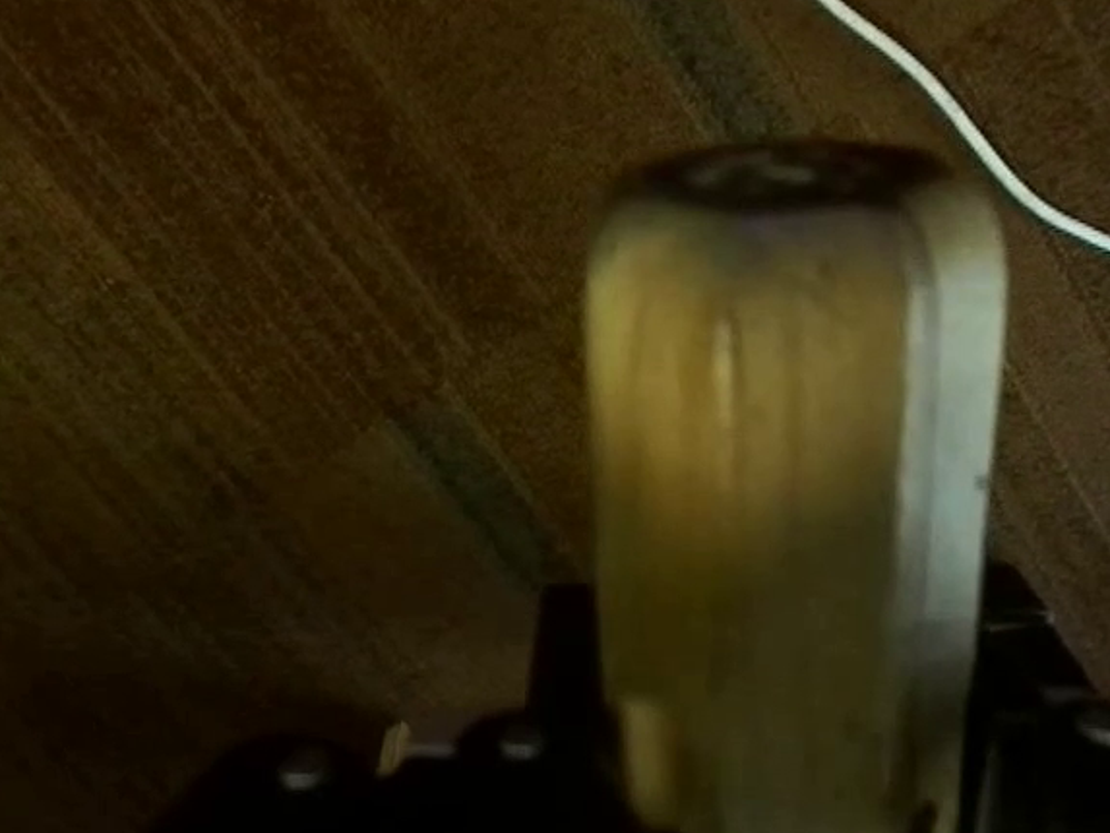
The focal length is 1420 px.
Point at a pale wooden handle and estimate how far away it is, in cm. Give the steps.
Position in the image: (752, 390)
Edge pixels: (594, 542), (980, 574)
Apparent size = sqrt((980 - 594)^2 + (574 - 542)^2) = 387 px
Actual size: about 3.6 cm
Depth = focal length * actual size / apparent size = 1420 * 3.6 / 387 = 13.2 cm
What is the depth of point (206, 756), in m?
1.171
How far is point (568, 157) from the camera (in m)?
0.971
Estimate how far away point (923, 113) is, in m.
0.956
